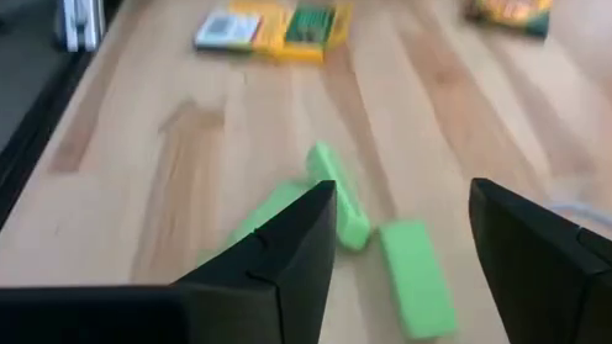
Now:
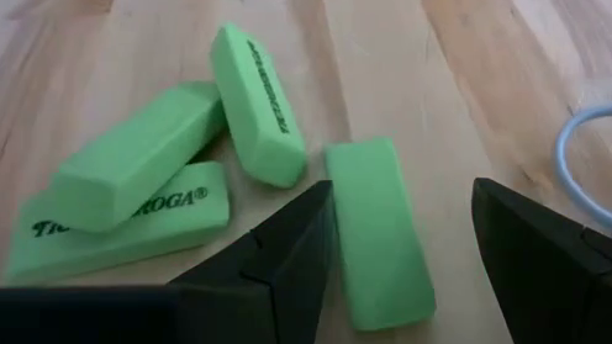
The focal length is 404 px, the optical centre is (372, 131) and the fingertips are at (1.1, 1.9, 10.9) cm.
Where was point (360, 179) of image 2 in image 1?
[404, 247]
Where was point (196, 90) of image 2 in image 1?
[298, 185]
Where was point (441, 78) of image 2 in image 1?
[455, 180]
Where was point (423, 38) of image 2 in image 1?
[440, 148]
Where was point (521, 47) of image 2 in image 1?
[508, 154]
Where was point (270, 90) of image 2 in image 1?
[347, 187]
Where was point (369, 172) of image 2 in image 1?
[412, 241]
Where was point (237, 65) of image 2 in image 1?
[328, 170]
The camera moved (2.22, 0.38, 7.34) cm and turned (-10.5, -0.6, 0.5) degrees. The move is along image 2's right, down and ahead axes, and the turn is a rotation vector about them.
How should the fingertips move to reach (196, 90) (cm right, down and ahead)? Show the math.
Same point in image 1: (298, 185)
Lens distortion: small
With the camera's turn undone = (298, 185) rotated by (10.5, 0.6, -0.5) degrees = (303, 111)
Disparity in x = 303 - 196 = 107 px
Pixels from centre = 303 - 372 = -69 px
Depth = (focal length * move right - pixels from centre * move ahead) / disparity = (404 * 2.22 - (-69) * 7.34) / 107 = (896.88 - (-506.46)) / 107 = 1403.34 / 107 = 13.1 cm
Right of the camera = (x - centre x) * depth / focal length = (196 - 372) * 13.1 / 404 = -5.7 cm
Down from the camera = (y - centre y) * depth / focal length = (90 - 131) * 13.1 / 404 = -1.3 cm
From the fingertips = (right, down, depth) - fingertips = (-5.7, -1.3, 13.1) - (1.1, 1.9, 10.9) = (-6.8, -3.2, 2.2) cm
If I closed now, would that point be between the fingertips? no
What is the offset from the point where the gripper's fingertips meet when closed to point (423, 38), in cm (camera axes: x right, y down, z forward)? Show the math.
Same point in image 1: (440, 148)
Lens distortion: small
With the camera's turn undone = (440, 148) rotated by (10.5, 0.6, -0.5) degrees = (445, 73)
Disparity in y = 73 - 38 = 35 px
Pixels from centre = 73 - 131 = -58 px
Depth = (focal length * move down - pixels from centre * move ahead) / disparity = (404 * 0.38 - (-58) * 7.34) / 35 = (153.52 - (-425.72)) / 35 = 579.24 / 35 = 16.5 cm
Right of the camera = (x - centre x) * depth / focal length = (423 - 372) * 16.5 / 404 = 2.1 cm
Down from the camera = (y - centre y) * depth / focal length = (38 - 131) * 16.5 / 404 = -3.8 cm
From the fingertips = (right, down, depth) - fingertips = (2.1, -3.8, 16.5) - (1.1, 1.9, 10.9) = (1.0, -5.7, 5.6) cm
If I closed now, would that point be between the fingertips? no
